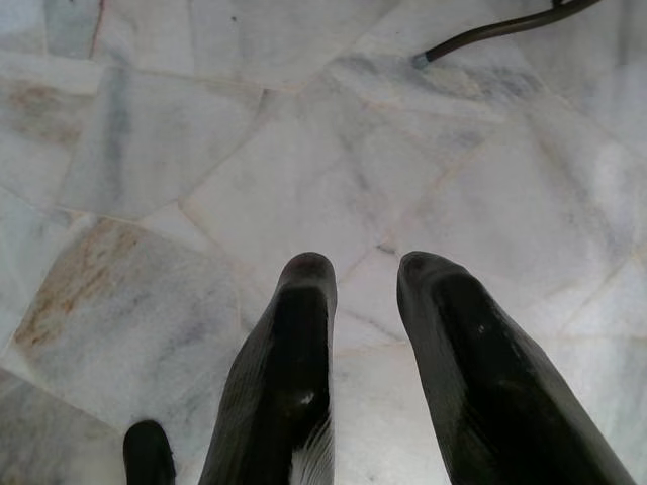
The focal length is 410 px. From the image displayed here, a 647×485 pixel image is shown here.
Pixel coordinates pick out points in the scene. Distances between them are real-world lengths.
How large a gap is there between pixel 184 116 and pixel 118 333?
437 mm

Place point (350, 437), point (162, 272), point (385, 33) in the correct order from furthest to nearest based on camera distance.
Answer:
point (385, 33)
point (162, 272)
point (350, 437)

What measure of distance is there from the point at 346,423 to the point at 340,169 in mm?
438

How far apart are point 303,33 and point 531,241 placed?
24.15 inches

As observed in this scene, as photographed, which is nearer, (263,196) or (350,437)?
(350,437)

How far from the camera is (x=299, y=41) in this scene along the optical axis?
0.849 m

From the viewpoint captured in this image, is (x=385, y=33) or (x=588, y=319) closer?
(x=588, y=319)

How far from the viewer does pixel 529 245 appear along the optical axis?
0.698 m

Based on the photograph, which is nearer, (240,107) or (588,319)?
(588,319)

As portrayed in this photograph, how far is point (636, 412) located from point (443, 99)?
2.009ft

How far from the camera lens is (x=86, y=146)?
2.700ft

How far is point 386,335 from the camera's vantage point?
2.219 ft

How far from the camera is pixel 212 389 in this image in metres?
0.675

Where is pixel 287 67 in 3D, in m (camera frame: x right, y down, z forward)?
(-0.075, -0.358, 0.834)

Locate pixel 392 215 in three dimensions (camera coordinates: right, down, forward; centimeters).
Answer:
(12.2, -4.5, 72.6)

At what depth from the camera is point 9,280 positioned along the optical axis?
75.2 centimetres

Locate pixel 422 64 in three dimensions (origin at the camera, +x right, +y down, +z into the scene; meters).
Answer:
(0.196, -0.354, 0.809)

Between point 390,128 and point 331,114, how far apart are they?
0.392ft

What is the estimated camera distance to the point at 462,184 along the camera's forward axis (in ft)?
2.397

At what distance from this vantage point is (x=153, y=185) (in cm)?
78.0

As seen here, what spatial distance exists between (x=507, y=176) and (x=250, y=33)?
602 millimetres

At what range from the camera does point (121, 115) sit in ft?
2.746

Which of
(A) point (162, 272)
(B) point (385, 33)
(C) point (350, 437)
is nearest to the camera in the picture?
(C) point (350, 437)
